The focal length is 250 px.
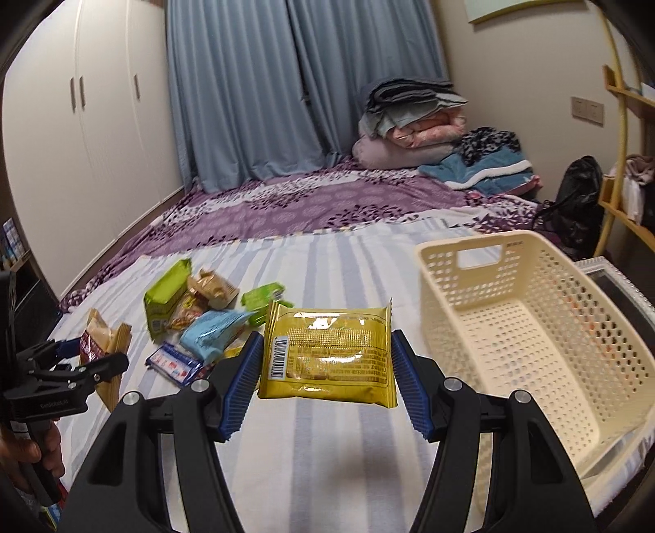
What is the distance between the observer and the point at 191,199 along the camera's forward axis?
1441 millimetres

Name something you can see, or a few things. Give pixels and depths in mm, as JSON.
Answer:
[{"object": "empty cream basket", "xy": [532, 328], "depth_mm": 243}, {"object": "yellow packet", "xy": [328, 353], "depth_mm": 112}]

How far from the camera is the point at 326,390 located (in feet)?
0.332

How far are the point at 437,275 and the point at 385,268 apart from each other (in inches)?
6.04

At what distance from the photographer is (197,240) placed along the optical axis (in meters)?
0.905

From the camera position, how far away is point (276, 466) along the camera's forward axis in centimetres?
17.5

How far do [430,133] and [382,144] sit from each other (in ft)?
0.901

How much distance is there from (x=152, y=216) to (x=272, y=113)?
933 mm

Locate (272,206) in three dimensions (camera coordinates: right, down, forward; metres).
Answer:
(-0.237, -0.278, 1.060)

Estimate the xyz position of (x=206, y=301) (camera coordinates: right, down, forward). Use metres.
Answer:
(-0.179, 0.046, 0.343)

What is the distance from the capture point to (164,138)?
46.24 inches

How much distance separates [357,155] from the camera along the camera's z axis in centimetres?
139.5

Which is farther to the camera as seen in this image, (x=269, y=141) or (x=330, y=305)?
(x=269, y=141)

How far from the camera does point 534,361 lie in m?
0.206

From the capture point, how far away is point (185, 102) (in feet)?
3.856

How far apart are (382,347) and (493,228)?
0.771 metres

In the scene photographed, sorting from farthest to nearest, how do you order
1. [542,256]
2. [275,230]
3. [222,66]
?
[222,66] > [275,230] > [542,256]

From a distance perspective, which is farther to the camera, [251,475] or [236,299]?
[236,299]
